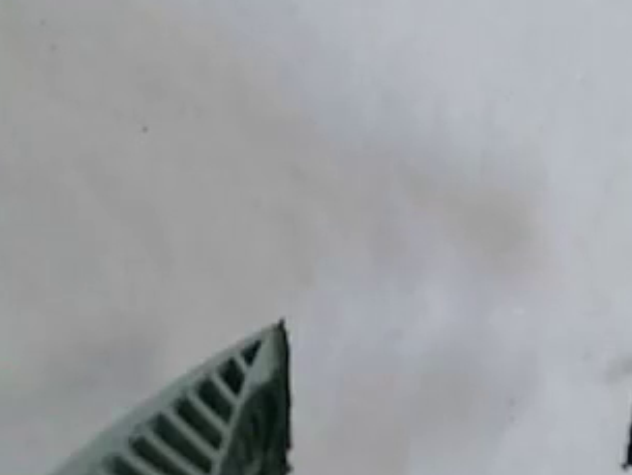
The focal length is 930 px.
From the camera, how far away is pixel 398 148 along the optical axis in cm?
13.7

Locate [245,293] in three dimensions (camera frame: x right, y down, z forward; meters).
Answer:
(-0.010, 0.008, 0.139)

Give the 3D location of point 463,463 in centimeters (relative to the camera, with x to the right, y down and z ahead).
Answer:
(2.2, 3.3, 13.9)

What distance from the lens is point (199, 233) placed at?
0.14 metres

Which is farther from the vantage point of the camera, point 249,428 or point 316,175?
point 316,175

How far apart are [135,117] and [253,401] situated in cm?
5.1

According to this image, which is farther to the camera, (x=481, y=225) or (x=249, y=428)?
(x=481, y=225)

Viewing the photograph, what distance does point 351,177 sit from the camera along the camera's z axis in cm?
13.7

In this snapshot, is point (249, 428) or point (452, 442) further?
point (452, 442)

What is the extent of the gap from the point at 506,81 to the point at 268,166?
37mm

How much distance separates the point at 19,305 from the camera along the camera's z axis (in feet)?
0.46

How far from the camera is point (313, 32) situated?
0.14 meters

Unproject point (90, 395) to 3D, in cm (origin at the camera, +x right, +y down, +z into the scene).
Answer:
(-3.3, 2.3, 14.1)

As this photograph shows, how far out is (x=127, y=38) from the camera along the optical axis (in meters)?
0.14

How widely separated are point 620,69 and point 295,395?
0.07m

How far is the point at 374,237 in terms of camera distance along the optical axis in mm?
138

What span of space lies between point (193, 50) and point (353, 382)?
0.05 m

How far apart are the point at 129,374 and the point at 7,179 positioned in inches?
1.34

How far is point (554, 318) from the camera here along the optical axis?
13.7 centimetres

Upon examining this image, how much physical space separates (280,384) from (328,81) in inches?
1.83

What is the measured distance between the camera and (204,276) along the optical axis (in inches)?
5.47
